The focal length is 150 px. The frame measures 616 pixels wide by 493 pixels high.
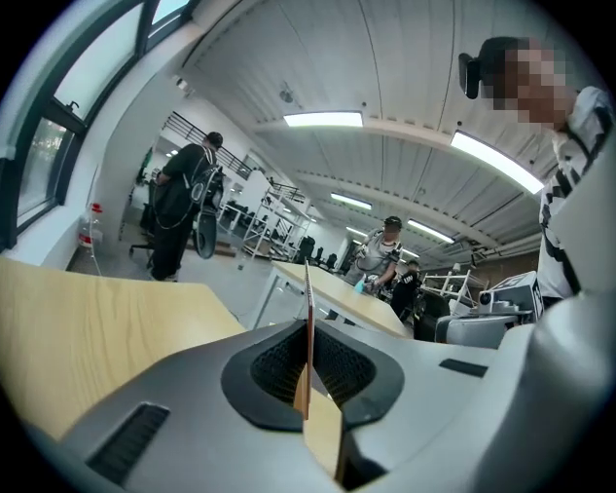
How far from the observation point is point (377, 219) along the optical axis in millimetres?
4941

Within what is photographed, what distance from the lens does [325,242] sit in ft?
18.279

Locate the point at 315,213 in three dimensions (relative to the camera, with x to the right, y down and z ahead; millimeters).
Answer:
(282, -1186, 5301)

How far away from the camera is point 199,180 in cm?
98.1

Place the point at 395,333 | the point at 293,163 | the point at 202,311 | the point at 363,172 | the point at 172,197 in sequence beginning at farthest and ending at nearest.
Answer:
the point at 293,163 → the point at 363,172 → the point at 172,197 → the point at 395,333 → the point at 202,311

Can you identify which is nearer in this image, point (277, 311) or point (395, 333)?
point (395, 333)

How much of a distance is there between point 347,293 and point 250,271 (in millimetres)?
2183

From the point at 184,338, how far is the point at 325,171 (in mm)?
4008

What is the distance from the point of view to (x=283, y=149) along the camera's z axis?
3.279m

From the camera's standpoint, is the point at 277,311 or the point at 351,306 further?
the point at 277,311

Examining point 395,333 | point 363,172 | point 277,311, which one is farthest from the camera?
point 363,172

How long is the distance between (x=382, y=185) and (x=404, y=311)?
105.88 inches

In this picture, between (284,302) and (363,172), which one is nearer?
(284,302)

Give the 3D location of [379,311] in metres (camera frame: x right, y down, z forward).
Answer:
(0.519, 0.470, 0.967)

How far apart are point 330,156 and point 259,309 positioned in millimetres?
3112

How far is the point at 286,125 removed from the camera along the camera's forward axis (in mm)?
2211

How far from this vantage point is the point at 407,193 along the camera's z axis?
2.722 meters

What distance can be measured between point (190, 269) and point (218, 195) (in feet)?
3.858

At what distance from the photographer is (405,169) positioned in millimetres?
2131

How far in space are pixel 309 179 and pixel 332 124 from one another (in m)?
2.525

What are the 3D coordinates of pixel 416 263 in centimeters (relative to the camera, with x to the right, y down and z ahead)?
(219.8, 33.7, 262.0)

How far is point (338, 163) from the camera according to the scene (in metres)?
2.969

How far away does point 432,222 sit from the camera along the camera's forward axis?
2974mm
